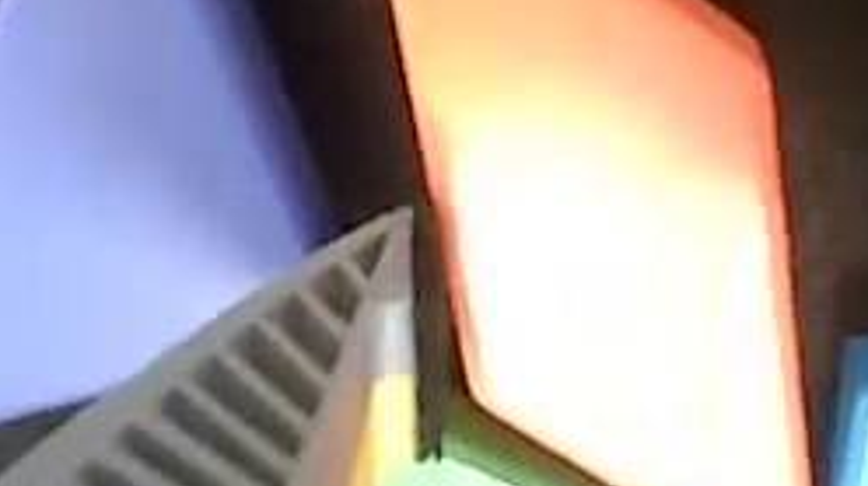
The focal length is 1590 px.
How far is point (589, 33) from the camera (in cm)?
10.8
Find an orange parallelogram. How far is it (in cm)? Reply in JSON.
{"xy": [596, 117], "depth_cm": 11.1}
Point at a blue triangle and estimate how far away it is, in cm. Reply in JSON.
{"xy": [113, 180], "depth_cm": 11.7}
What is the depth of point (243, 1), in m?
0.114
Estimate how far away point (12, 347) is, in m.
0.124
